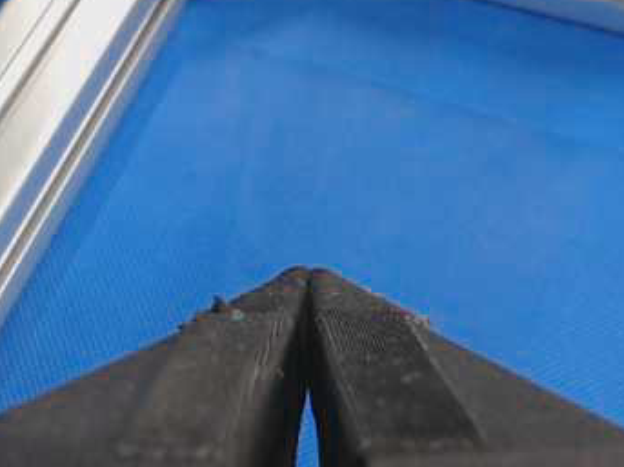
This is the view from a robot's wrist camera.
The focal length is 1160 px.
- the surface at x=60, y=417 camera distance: 0.084 m
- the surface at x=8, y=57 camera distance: 0.280 m
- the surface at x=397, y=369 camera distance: 0.100 m
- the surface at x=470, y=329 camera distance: 0.268 m
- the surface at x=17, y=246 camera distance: 0.264 m
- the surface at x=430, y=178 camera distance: 0.296 m
